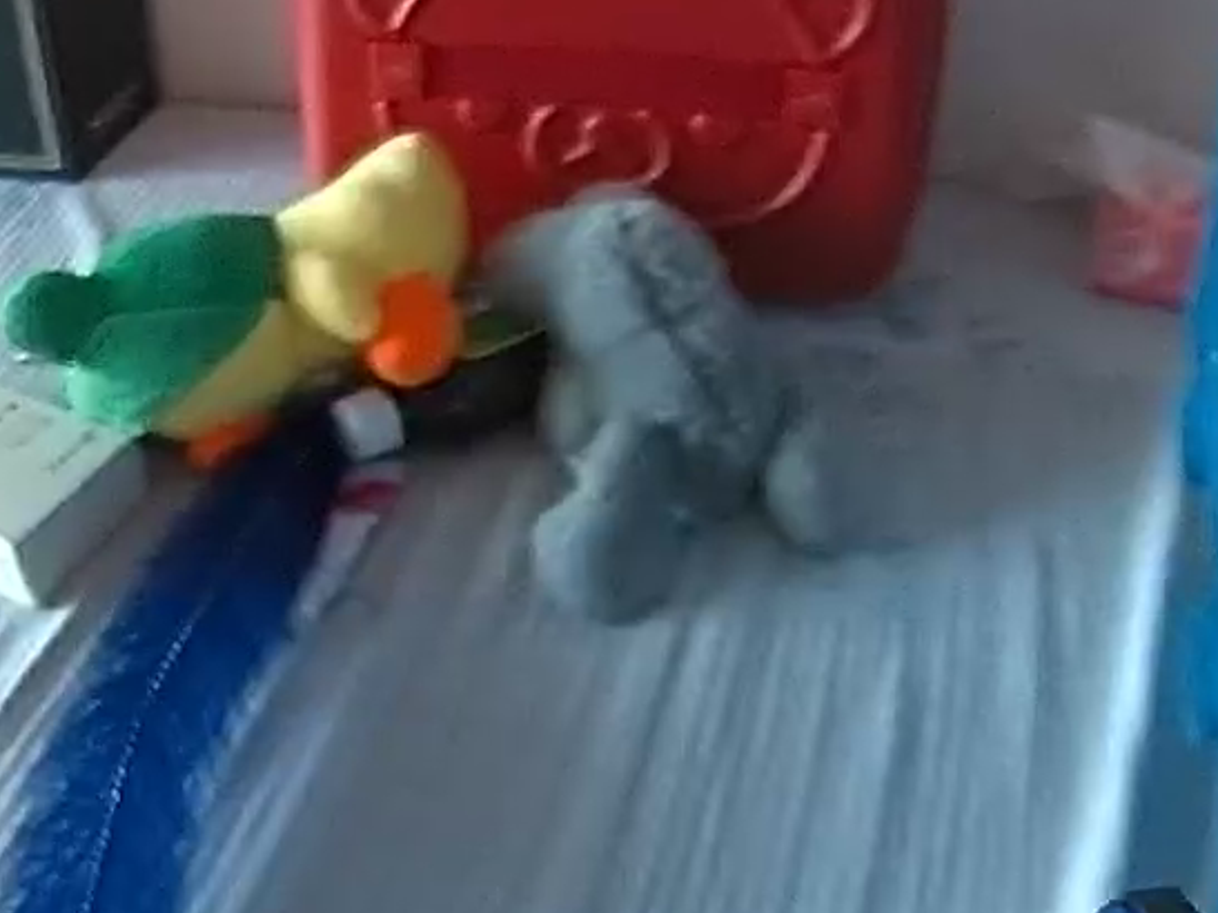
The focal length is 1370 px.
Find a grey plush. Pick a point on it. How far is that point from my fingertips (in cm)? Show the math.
Where the fingertips would meet: at (520, 875), depth ~ 12.9 cm
Grey plush: at (669, 408), depth ~ 49.2 cm
Ahead = object depth - fingertip depth = 49.2 - 12.9 = 36.3 cm
Right of the fingertips ~ 5.7 cm
Down from the fingertips ~ -6.9 cm
Total distance = sqrt(ahead**2 + right**2 + down**2) = sqrt(36.3**2 + 5.7**2 + (-6.9)**2) = 37.4 cm
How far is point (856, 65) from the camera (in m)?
0.528
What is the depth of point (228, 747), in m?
0.442
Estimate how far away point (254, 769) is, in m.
0.436
